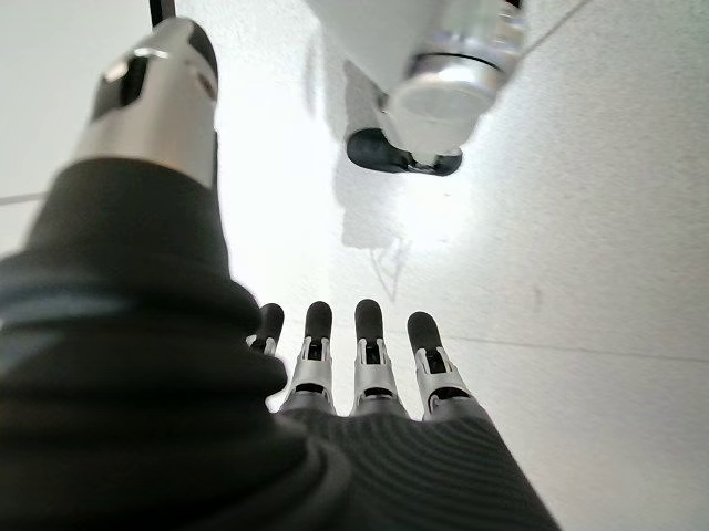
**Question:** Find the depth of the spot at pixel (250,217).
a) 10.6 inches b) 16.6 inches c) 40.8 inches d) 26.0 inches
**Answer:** d

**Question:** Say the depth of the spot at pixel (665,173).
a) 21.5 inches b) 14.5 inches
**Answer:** a

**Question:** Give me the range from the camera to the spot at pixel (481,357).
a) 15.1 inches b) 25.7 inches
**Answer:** b

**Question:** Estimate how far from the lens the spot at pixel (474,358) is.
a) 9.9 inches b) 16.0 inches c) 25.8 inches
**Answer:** c

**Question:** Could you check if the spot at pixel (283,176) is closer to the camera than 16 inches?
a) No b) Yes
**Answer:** a

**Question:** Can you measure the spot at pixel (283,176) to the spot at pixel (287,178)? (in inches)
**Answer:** 0.4 inches

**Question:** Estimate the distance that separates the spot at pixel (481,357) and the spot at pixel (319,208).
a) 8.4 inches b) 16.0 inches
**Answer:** b

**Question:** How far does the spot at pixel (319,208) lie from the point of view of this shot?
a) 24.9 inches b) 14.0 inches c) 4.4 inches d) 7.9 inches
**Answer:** a

